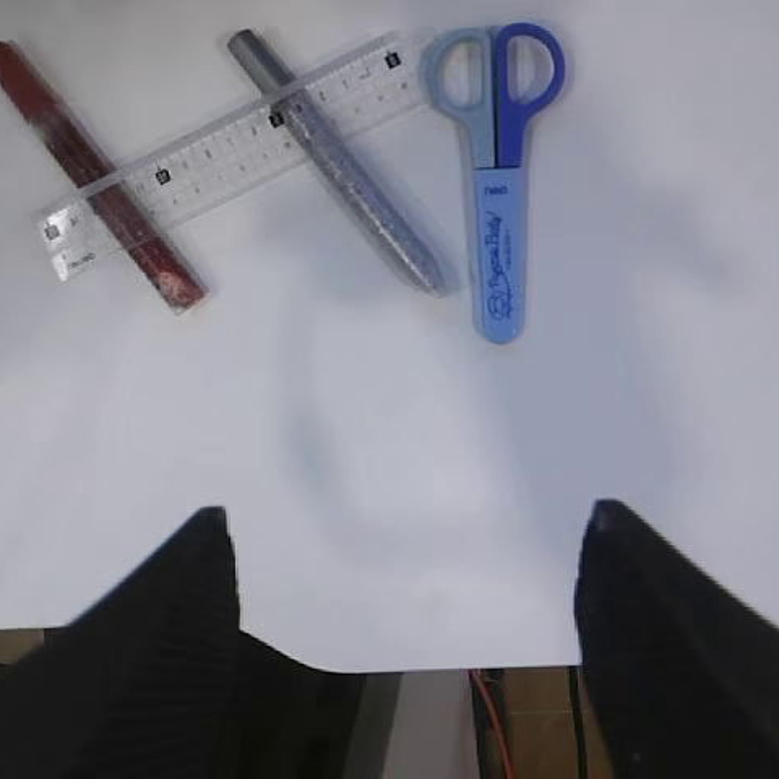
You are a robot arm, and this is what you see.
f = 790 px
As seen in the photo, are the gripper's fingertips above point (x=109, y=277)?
no

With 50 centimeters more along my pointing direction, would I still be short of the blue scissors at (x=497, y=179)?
no

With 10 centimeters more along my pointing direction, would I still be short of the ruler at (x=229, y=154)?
yes

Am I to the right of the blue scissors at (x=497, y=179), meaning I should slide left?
no

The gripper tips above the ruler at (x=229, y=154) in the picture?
no

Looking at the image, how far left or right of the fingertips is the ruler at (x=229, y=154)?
63 millimeters to the left

